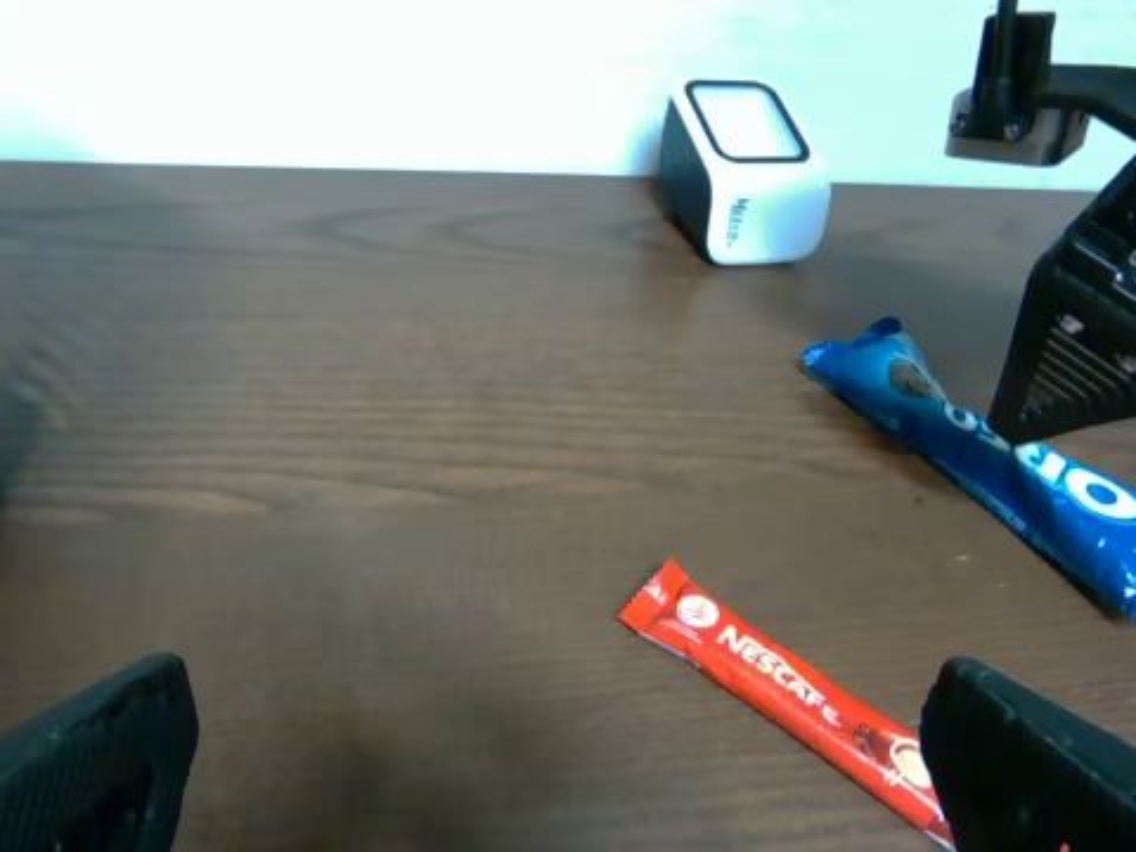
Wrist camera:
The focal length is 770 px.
Q: Need the farther of the long red snack wrapper and the white barcode scanner from the camera.
1) the long red snack wrapper
2) the white barcode scanner
A: 2) the white barcode scanner
Q: Before the grasp: does the white barcode scanner fit within a 60 mm grip aperture?
1) Yes
2) No
A: 2) No
Q: how far is the white barcode scanner located at (746,188) from the long red snack wrapper located at (673,614) in real life
1) 467 mm
2) 305 mm
A: 2) 305 mm
